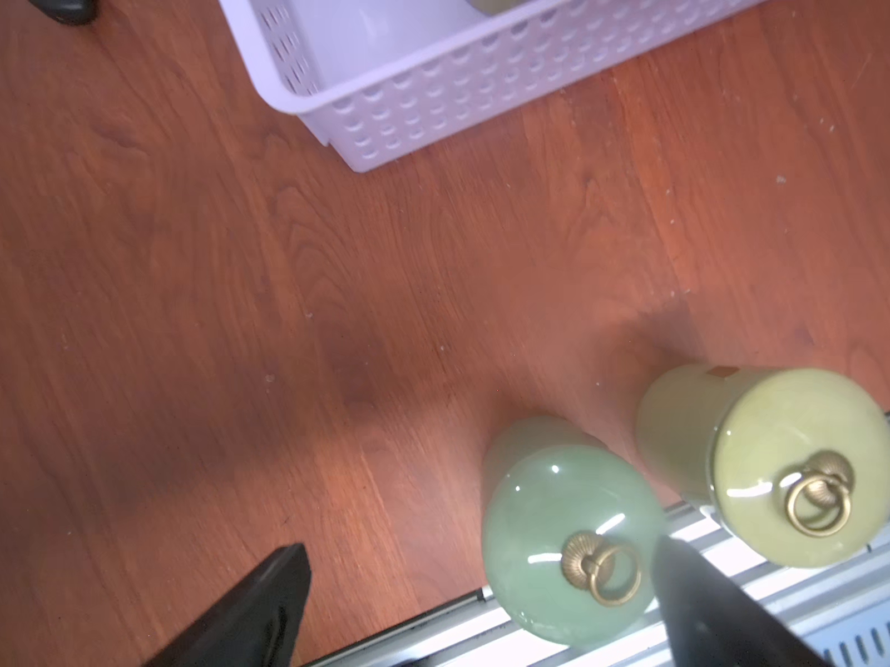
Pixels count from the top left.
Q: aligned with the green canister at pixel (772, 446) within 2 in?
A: no
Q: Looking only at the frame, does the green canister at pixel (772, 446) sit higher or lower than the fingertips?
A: higher
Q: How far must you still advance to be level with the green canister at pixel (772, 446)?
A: 2.1 in
